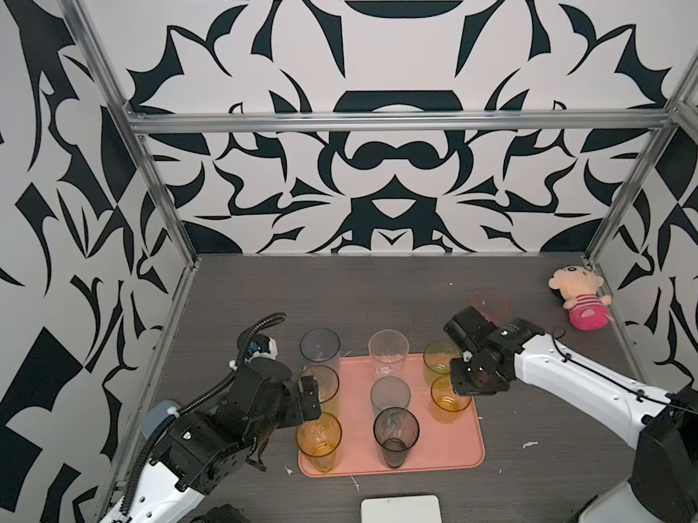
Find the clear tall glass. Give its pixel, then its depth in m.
(386, 348), 0.882 m
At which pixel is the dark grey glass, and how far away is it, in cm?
(395, 434), 85.9 cm
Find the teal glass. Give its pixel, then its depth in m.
(386, 392), 0.844 m
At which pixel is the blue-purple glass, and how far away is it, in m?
(319, 345), 0.880 m
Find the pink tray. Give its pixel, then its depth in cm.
(389, 421), 79.2 cm
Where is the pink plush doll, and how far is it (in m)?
(579, 288), 1.079 m
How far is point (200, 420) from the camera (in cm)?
50.3
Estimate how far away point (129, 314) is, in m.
0.99
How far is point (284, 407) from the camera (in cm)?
64.4
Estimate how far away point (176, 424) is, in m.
0.49
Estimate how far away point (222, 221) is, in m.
1.20
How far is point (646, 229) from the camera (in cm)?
105.8
